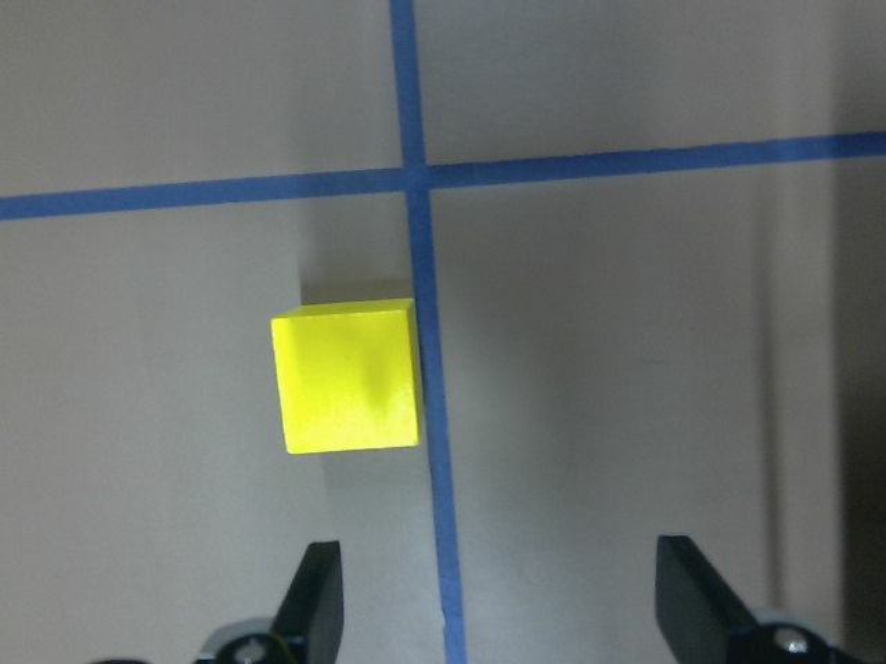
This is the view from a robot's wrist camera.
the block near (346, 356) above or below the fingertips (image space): Above
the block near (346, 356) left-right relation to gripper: Left
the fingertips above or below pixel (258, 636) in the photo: Above
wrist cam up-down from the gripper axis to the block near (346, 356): 1.6 in up
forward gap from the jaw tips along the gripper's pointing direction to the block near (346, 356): 3.1 in
